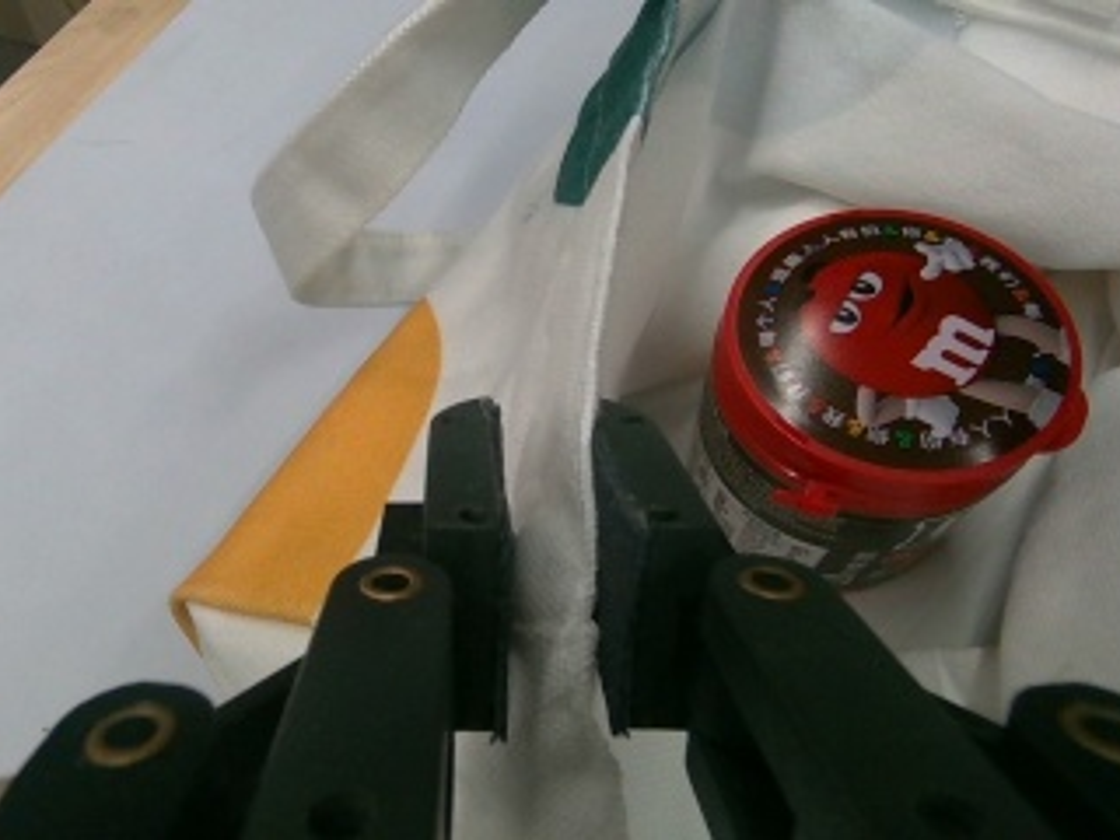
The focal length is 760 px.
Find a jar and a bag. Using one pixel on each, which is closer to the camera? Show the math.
Jar: at (894, 383), depth ~ 14.0 cm
Bag: at (782, 113), depth ~ 21.2 cm
Depths: 14.0 < 21.2
Closer: jar
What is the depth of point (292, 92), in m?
0.327
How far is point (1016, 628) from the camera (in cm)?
18.1
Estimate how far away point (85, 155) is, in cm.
32.8
